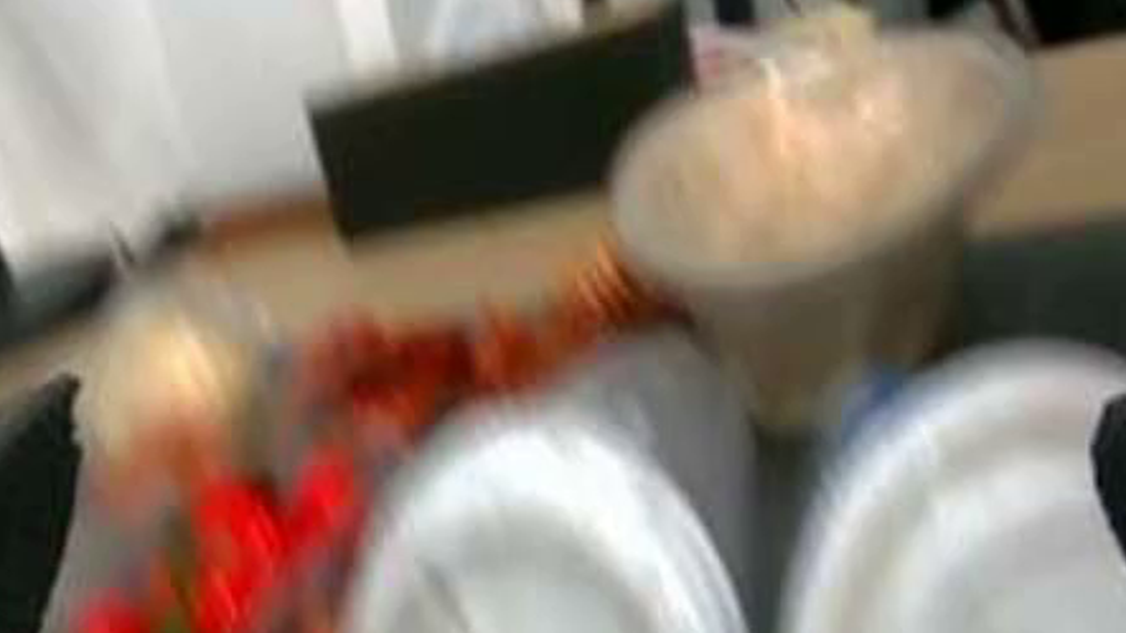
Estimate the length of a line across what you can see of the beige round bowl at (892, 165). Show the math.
Real size: about 14.6 cm
Edges: (682, 300), (1033, 75)
Size in pixels = sqrt((1033 - 682)^2 + (300 - 75)^2) = 417 px
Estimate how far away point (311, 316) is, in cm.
74.7
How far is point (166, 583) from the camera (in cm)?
42.8
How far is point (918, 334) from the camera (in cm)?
42.2
